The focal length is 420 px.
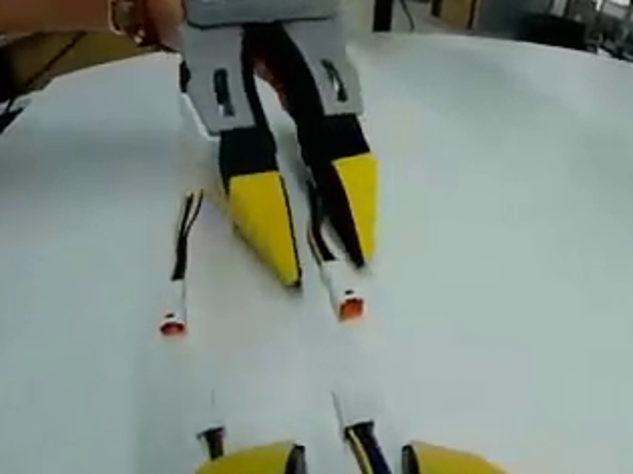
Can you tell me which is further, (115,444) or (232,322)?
(232,322)

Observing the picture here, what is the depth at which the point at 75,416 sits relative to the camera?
0.132 m

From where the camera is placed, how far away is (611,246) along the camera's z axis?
0.677 ft

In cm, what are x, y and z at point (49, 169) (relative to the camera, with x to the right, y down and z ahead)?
(-21.3, -5.6, 28.7)

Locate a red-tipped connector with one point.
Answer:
(348, 306)

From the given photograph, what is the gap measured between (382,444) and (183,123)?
0.296 metres

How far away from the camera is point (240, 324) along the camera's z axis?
169mm

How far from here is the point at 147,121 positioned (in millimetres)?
342

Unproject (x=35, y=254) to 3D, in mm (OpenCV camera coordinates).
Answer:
(-163, 8, 207)

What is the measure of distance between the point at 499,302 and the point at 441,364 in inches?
1.81

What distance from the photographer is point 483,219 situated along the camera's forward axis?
8.83 inches

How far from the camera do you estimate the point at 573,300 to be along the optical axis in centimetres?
17.4

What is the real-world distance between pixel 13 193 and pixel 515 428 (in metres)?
0.346

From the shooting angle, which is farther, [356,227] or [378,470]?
[356,227]

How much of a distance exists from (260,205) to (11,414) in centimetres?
14.0

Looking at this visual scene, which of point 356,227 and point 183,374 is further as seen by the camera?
point 356,227

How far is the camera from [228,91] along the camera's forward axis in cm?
18.4

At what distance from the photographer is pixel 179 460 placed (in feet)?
0.400
